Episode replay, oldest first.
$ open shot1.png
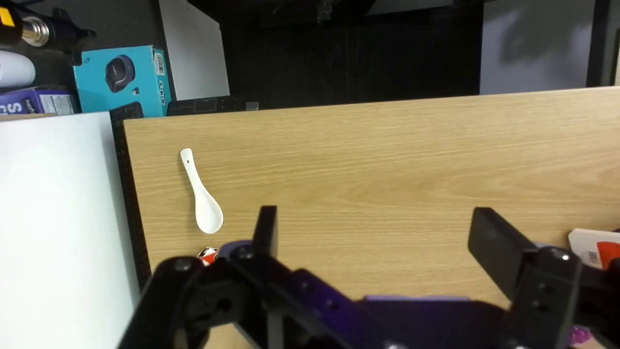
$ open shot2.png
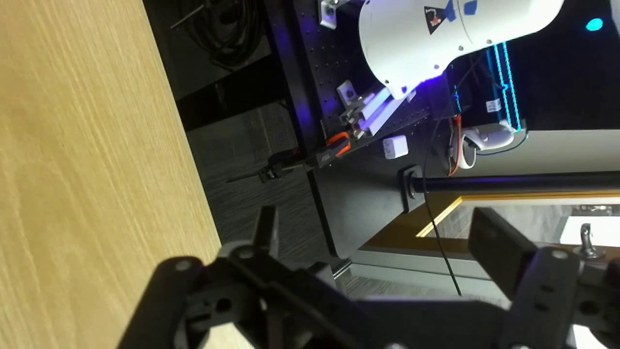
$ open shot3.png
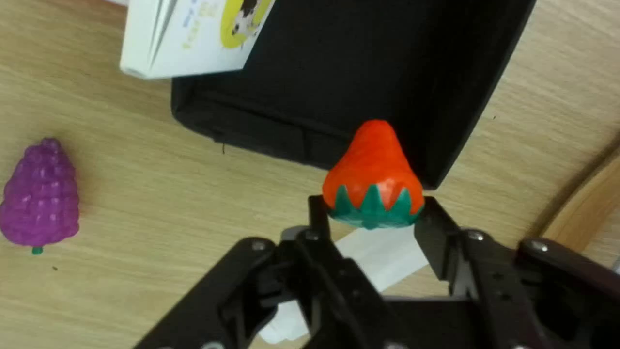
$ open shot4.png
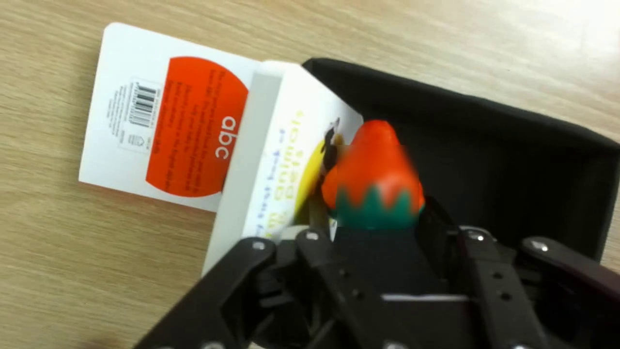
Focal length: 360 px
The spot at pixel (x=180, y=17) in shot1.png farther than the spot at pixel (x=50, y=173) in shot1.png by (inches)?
Estimated 14.9 inches.
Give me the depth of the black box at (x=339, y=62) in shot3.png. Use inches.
The depth is 9.6 inches.
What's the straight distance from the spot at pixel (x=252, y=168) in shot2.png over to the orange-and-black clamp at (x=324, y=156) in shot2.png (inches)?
37.5 inches or so.
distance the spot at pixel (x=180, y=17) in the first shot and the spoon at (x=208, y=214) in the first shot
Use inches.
Roughly 22.5 inches in a straight line.
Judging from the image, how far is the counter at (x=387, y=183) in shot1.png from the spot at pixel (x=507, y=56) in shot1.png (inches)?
About 29.9 inches apart.
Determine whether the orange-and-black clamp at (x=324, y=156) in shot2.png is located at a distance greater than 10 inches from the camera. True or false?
true
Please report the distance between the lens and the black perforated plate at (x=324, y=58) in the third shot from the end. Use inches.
Estimated at 21.9 inches.
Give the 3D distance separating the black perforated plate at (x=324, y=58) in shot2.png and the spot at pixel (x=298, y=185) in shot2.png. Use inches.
It's about 41.0 inches.
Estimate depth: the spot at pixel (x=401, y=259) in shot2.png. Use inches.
About 62.1 inches.
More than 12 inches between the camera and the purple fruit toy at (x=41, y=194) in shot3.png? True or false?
false
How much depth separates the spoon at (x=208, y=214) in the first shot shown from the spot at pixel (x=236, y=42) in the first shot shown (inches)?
28.3 inches.
